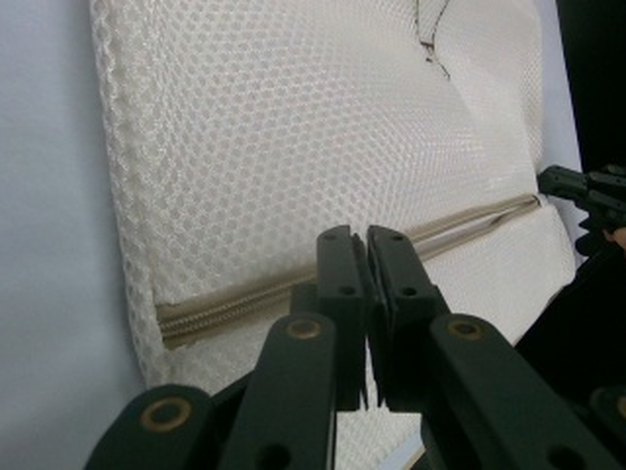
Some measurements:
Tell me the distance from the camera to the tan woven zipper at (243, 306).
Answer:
0.109 meters
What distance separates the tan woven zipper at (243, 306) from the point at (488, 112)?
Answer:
0.259 meters
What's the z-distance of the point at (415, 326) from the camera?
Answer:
0.078 meters
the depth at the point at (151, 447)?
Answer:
0.050 meters
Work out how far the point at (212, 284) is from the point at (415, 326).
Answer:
0.061 meters
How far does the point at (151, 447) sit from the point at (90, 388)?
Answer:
0.062 meters
